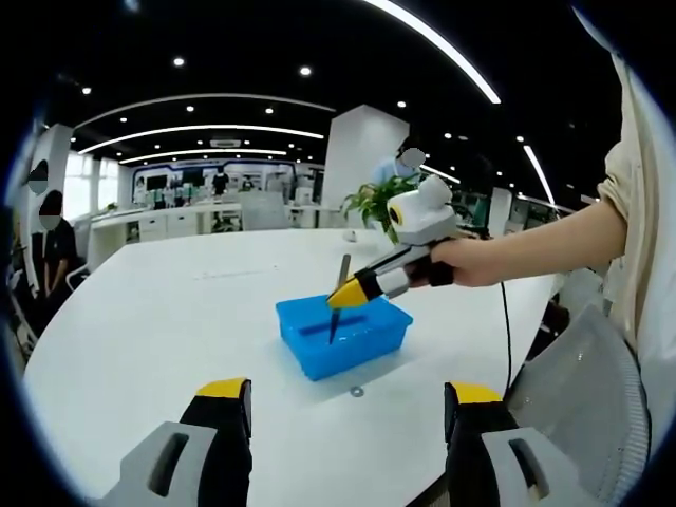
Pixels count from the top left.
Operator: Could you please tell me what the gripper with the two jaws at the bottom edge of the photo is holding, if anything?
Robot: Nothing; its jaws are open.
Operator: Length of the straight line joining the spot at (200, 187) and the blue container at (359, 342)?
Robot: about 544.2 cm
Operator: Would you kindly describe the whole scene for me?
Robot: This is an indoor, office-like space with a dark ceiling, bright strip lights and a large white table in front. A person's arm reaches in from the right with a hand-held, yellow-tipped gripper over a blue container. There is a green plant behind it, and desks and other people are visible in the background.
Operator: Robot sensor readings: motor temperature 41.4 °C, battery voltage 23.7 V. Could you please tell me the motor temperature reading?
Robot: The motor temperature reading is 41.4 °C.
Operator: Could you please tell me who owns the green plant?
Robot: I'm sorry, but the photo doesn't show who owns the plant.
